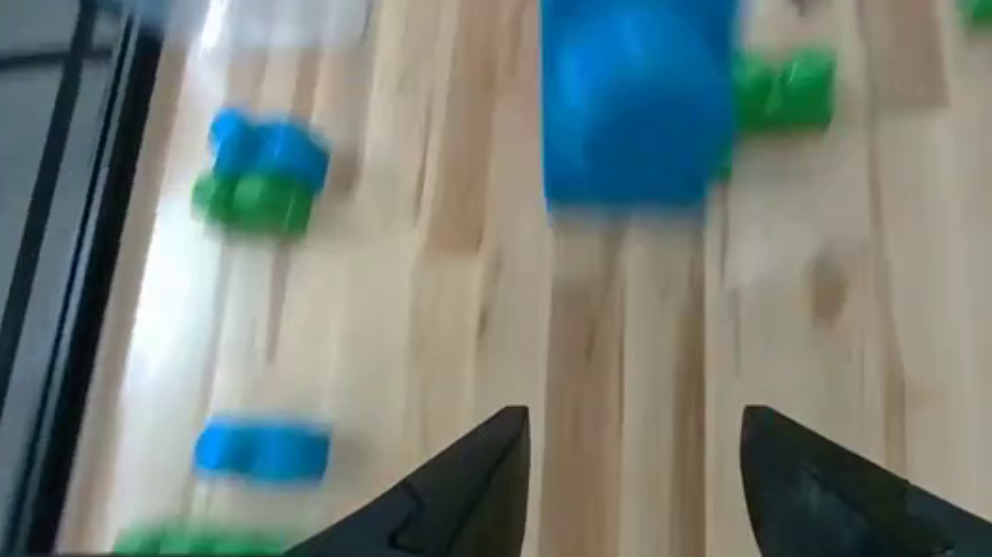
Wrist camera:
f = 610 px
The small blue plastic block at pixel (266, 450) has a width of three centimetres.
Along the camera's viewing axis, the small blue plastic block at pixel (266, 450) is thirty-three centimetres out.
The distance from the camera to the small green plastic block at pixel (262, 204) comes out to thirty-seven centimetres.
